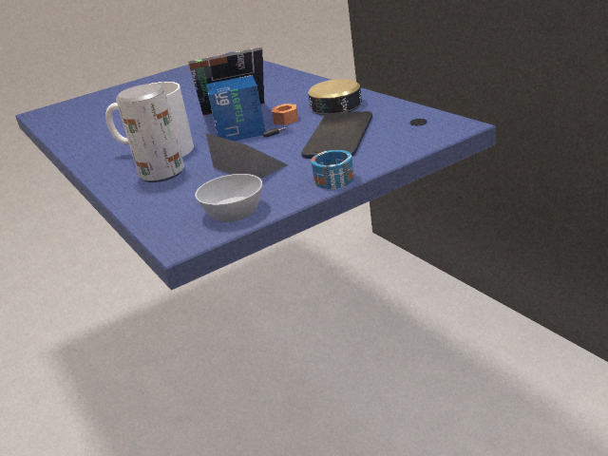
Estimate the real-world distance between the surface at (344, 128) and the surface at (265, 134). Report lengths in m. 0.122 metres
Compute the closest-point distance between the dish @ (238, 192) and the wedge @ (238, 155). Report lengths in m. 0.038 metres
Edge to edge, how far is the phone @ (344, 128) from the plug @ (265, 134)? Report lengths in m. 0.051 metres
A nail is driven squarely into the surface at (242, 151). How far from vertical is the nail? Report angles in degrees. 90°
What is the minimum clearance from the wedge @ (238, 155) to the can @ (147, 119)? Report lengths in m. 0.042 metres
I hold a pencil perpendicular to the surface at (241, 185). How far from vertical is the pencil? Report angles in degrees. 68°
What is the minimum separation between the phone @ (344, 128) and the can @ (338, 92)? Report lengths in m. 0.005 metres
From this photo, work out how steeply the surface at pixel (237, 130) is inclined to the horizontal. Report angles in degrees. 90°
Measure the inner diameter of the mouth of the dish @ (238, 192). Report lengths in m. 0.078 metres
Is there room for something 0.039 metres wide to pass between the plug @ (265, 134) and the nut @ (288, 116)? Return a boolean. false
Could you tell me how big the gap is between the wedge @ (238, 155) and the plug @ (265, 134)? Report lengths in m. 0.052 metres
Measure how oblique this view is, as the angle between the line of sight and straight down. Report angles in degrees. 61°
